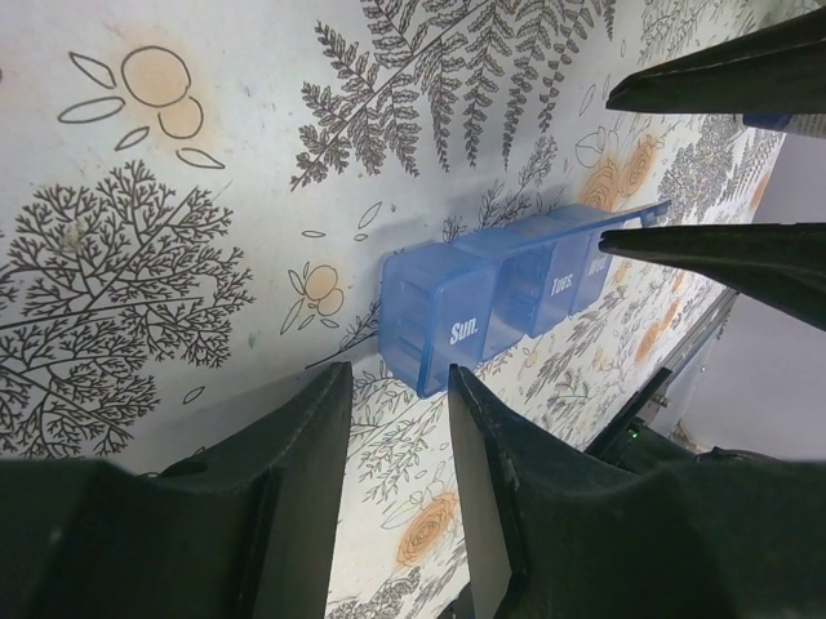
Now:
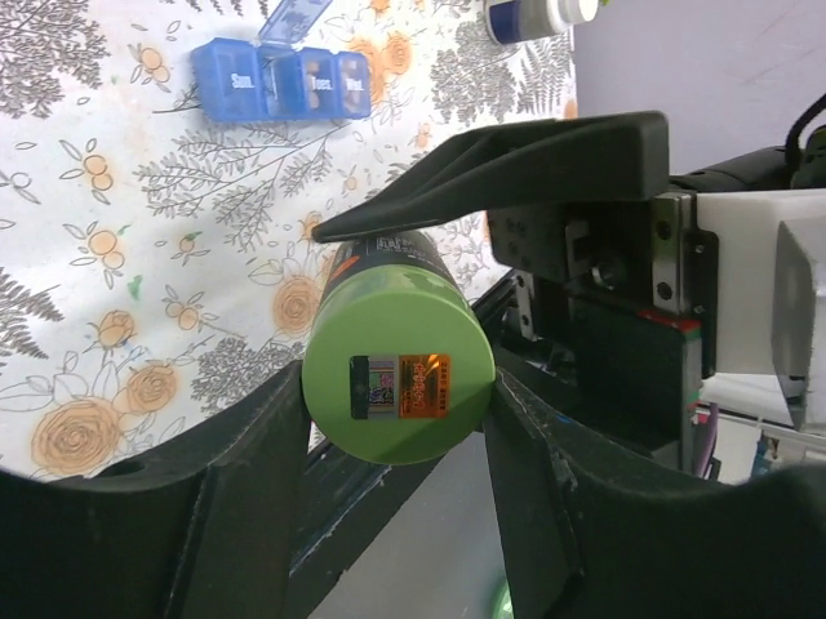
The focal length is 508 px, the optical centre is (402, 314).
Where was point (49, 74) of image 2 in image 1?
[138, 370]
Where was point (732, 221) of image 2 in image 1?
out of view
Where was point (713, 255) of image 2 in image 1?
out of view
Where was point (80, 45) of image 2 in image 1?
[204, 301]
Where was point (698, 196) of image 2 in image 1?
moved
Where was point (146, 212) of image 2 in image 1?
hidden
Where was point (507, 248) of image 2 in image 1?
moved
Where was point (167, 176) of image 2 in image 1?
hidden
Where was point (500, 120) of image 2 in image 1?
[700, 220]
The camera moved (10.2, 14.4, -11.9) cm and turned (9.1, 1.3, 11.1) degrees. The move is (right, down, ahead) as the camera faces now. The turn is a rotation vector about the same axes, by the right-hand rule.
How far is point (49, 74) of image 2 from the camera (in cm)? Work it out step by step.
Match in image 1: (138, 370)
Lens distortion: small
Corrected for the turn = (138, 370) rotated by (-9.1, -1.3, -11.1) degrees = (137, 509)
Parallax in y = 509 − 74 = 435 px
Pixels from centre = 509 − 314 = 195 px
Depth = (focal length × move down − pixels from centre × move ahead) / parallax = (508 × 14.4 − 195 × (-11.9)) / 435 = (7315.2 − (-2320.5)) / 435 = 9635.7 / 435 = 22.2 cm
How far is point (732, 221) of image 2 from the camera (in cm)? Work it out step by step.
Match in image 1: out of view, so can't triangulate
Depth by eye ≈ 14.6 cm
